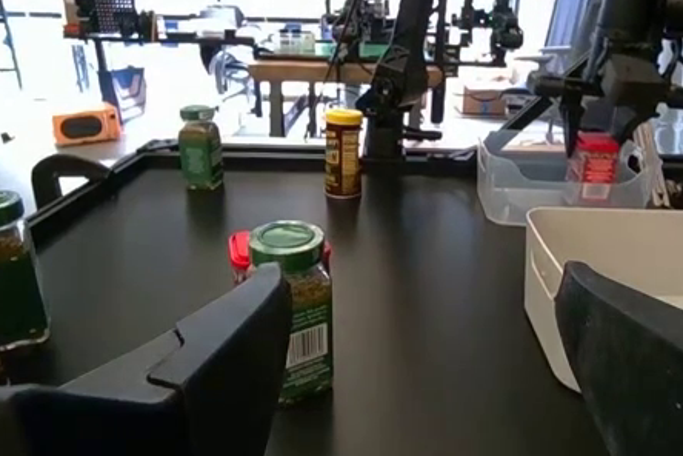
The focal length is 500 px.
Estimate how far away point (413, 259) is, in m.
0.530
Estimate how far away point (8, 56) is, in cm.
357.8
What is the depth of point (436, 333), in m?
0.416
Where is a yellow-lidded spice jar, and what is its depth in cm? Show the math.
Position in the image: (343, 170)
Opposite edges: (342, 198), (344, 110)
Size in the image = sqrt((344 - 342)**2 + (198 - 110)**2) = 88 px
True size ~ 11.8 cm
Distance = focal length * true size / size in the image = 500 * 11.8 / 88 = 67.0 cm
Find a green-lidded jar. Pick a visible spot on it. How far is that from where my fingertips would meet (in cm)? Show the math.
Where the fingertips would meet: at (422, 291), depth ~ 11.0 cm
Green-lidded jar: at (285, 242), depth ~ 31.0 cm
Ahead = object depth - fingertip depth = 31.0 - 11.0 = 20.0 cm
Right of the fingertips ~ -6.7 cm
Down from the fingertips ~ 0.5 cm
Straight-line distance = sqrt(ahead**2 + right**2 + down**2) = sqrt(20.0**2 + (-6.7)**2 + 0.5**2) = 21.1 cm
